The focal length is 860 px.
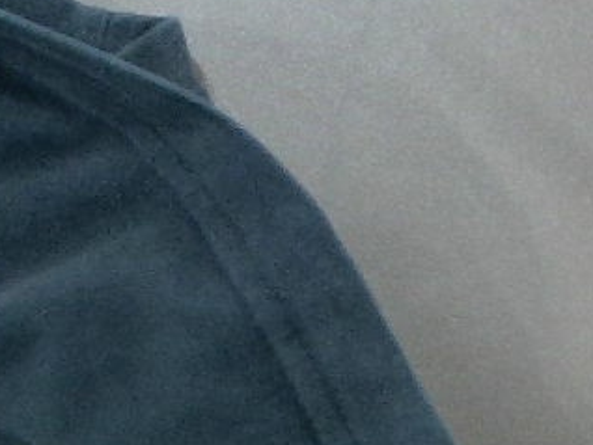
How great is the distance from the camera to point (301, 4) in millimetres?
196

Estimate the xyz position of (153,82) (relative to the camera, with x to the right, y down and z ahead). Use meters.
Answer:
(-0.029, -0.028, 0.173)

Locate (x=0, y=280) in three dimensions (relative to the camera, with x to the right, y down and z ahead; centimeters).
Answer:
(-6.2, 1.2, 18.0)

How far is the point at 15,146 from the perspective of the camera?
0.603 feet

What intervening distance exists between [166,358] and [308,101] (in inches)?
2.57

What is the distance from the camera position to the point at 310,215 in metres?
0.171

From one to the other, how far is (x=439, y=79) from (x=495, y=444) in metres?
0.078

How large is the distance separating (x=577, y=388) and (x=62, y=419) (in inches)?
4.07

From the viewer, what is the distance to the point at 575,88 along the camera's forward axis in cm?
18.4

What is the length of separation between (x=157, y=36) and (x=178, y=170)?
0.031 meters

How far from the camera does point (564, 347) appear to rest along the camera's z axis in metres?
0.177

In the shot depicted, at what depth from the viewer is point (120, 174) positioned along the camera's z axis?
180mm

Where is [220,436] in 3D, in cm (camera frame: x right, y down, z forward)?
(-1.5, 4.2, 16.7)

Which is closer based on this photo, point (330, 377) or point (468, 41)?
point (330, 377)

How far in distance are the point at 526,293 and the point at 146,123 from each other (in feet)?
0.283

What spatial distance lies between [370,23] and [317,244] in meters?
0.055

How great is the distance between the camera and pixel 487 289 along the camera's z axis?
18.1 cm

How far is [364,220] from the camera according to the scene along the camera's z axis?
0.614 feet

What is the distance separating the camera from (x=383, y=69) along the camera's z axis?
19.1 cm
